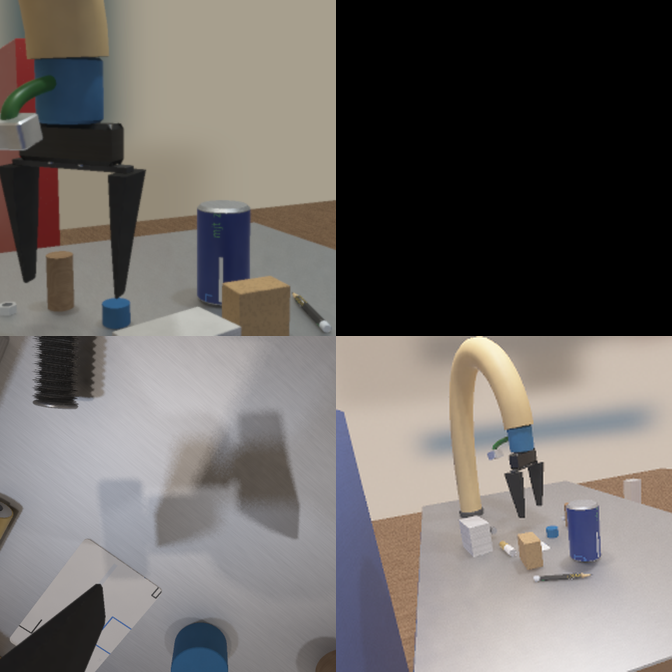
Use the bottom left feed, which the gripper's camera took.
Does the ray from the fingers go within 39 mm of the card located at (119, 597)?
no

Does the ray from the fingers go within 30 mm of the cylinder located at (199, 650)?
no

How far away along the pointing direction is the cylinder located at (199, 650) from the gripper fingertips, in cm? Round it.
4 cm

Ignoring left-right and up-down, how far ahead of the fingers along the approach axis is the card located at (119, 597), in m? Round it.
0.06 m

